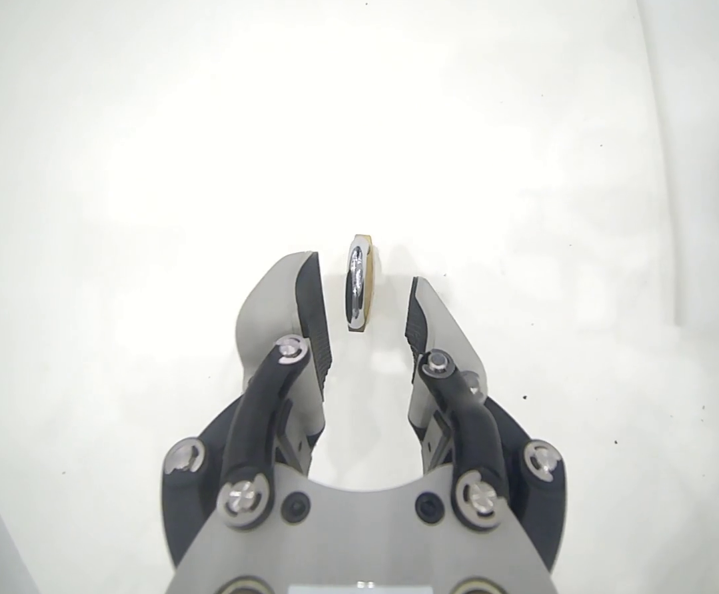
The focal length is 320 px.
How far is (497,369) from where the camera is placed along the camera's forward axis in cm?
17.5

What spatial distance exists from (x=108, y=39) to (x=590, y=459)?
393mm

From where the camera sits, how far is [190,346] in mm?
192

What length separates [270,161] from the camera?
0.184 metres

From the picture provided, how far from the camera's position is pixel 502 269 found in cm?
17.3

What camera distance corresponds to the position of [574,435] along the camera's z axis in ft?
0.565

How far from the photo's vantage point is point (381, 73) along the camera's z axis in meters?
0.176

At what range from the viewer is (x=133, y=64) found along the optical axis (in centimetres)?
19.0

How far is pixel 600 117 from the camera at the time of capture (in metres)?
0.165

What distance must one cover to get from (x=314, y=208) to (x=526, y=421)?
0.170m

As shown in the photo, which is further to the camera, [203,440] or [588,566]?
[588,566]

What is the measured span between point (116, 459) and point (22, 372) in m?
0.089

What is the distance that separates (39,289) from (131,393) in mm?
93

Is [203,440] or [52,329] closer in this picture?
[203,440]

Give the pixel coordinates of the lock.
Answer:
(360, 287)

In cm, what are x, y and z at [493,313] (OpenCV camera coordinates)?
(7.4, 0.9, 17.5)

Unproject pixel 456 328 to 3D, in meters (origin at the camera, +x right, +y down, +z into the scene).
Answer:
(0.033, 0.010, 0.106)

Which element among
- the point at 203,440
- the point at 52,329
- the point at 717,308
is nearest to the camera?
the point at 203,440
